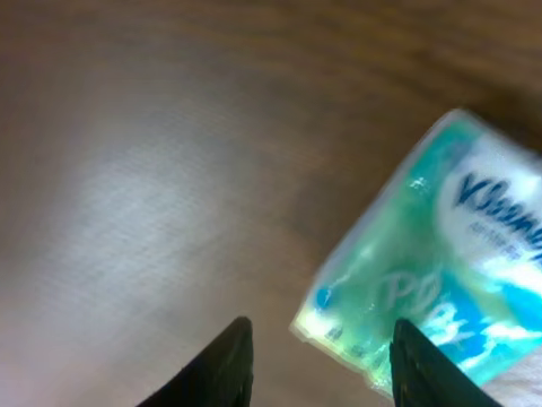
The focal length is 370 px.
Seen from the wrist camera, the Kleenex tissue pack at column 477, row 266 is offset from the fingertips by 4.3 centimetres to the right.
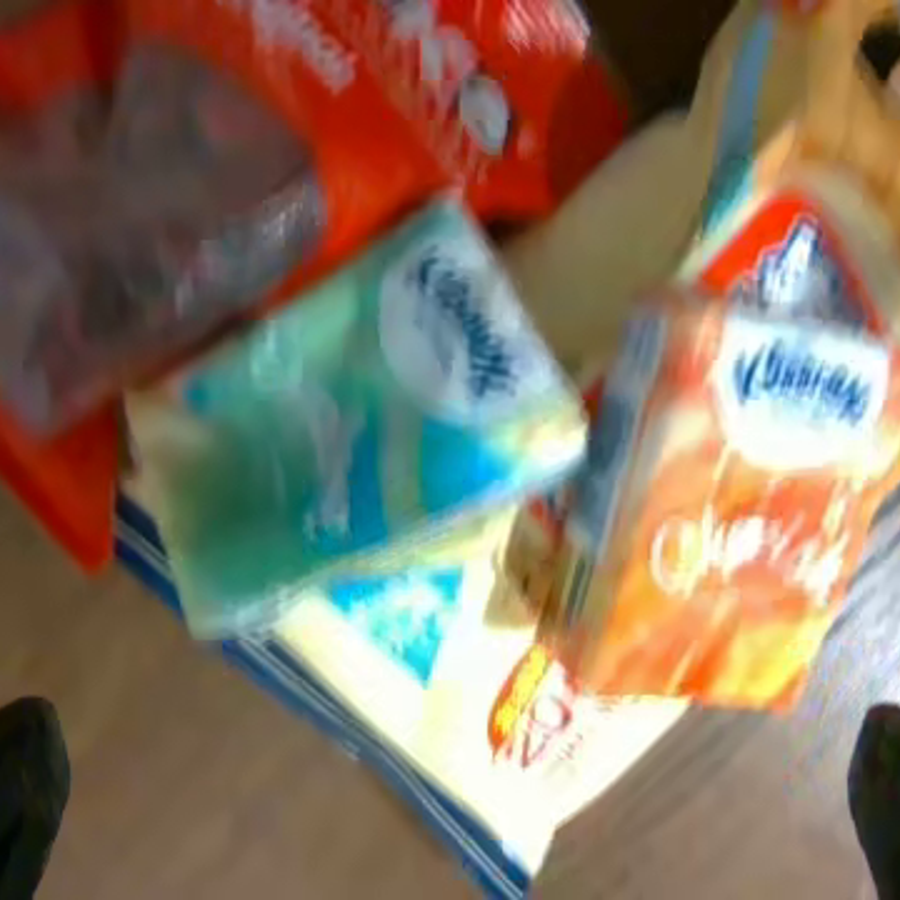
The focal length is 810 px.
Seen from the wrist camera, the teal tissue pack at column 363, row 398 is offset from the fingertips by 1.6 centimetres to the left.
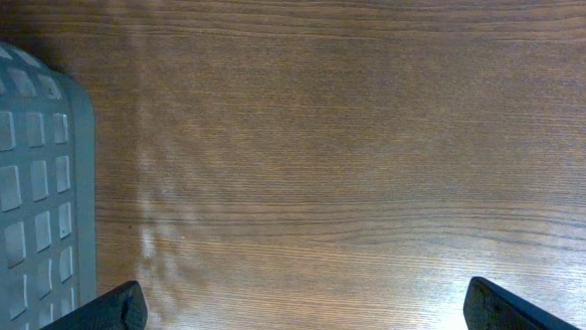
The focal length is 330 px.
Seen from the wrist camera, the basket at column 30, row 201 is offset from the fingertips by 19.0 centimetres to the left.
